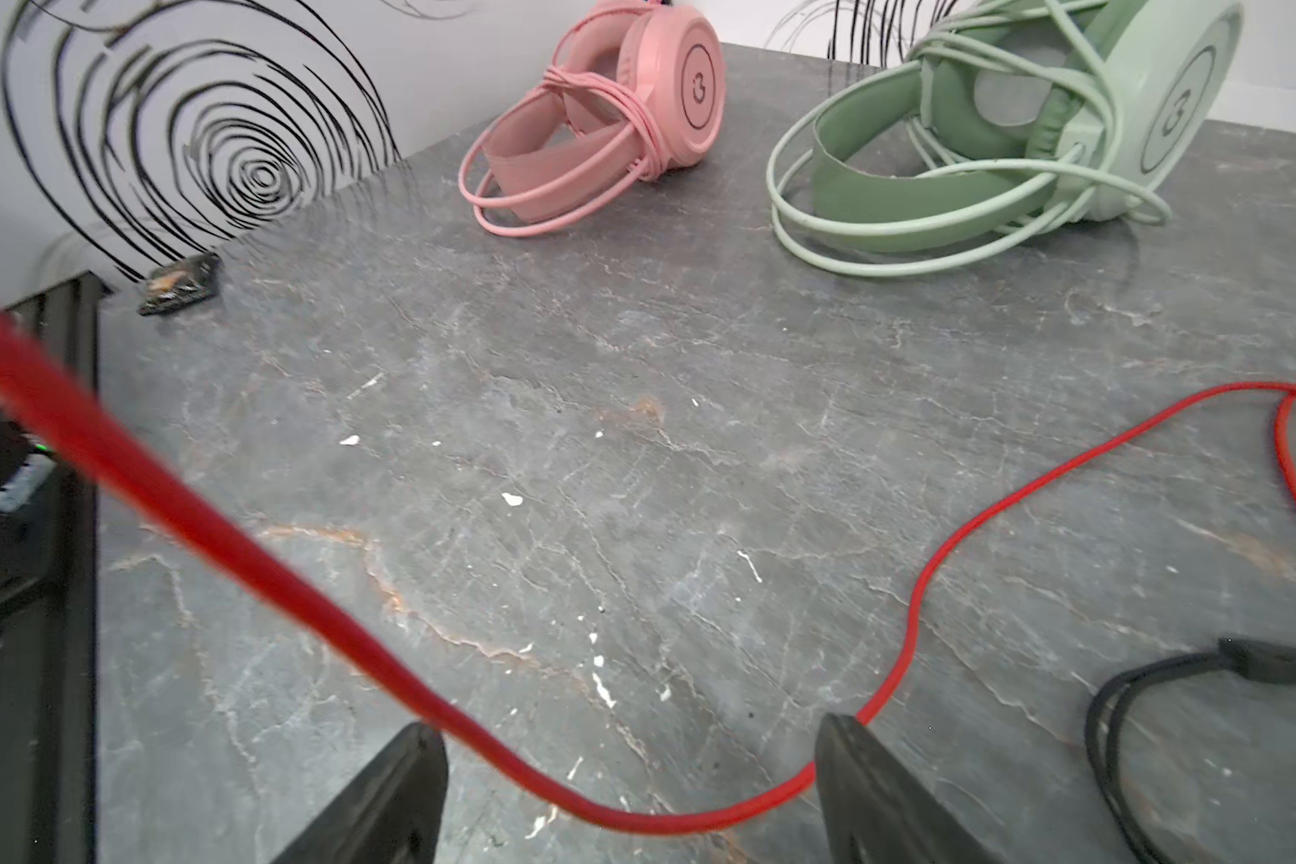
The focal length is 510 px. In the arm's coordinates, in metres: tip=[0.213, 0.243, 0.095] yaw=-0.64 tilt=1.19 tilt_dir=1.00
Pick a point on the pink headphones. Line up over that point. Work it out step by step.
Pink headphones: pixel (631, 86)
Going straight down, the gripper lands at: (670, 816)
Error right in the picture ≈ 0.006 m (as if seen from straight overhead; perspective puts the point's pixel left of the landing spot)
Error up in the picture ≈ 0.404 m
Picture right, in the arm's axes = (cos(yaw), sin(yaw)) = (cos(-0.64), sin(-0.64)) = (0.802, -0.597)
Picture up, in the arm's axes = (-sin(yaw), cos(yaw)) = (0.597, 0.802)
Move = error right × picture right + error up × picture up = 0.006 × (0.802, -0.597) + 0.404 × (0.597, 0.802) = (0.246, 0.320) m
New position = tip + move = (0.213, 0.243) + (0.246, 0.320) = (0.459, 0.563) m
Distance to move = √(0.246² + 0.320²) = 0.404 m
Lined up to begin with (within 0.02 m)? 0.404 ≥ 0.02, so no
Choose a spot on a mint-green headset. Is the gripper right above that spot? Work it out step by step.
Mint-green headset: pixel (1050, 99)
Going straight down, the gripper lands at: (670, 816)
Error right in the picture ≈ 0.221 m
Error up in the picture ≈ 0.271 m
Picture right, in the arm's axes = (cos(yaw), sin(yaw)) = (cos(-0.64), sin(-0.64)) = (0.802, -0.597)
Picture up, in the arm's axes = (-sin(yaw), cos(yaw)) = (0.597, 0.802)
Move = error right × picture right + error up × picture up = 0.221 × (0.802, -0.597) + 0.271 × (0.597, 0.802) = (0.339, 0.085) m
New position = tip + move = (0.213, 0.243) + (0.339, 0.085) = (0.552, 0.328) m
Distance to move = √(0.339² + 0.085²) = 0.349 m
Lined up (within 0.02 m)? 0.349 ≥ 0.02, so no
